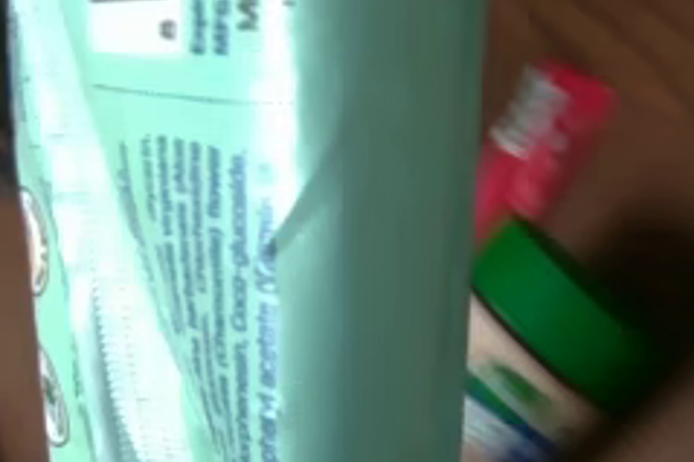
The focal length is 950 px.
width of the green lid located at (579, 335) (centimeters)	2.6
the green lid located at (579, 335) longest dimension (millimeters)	67
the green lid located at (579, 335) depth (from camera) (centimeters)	27.8
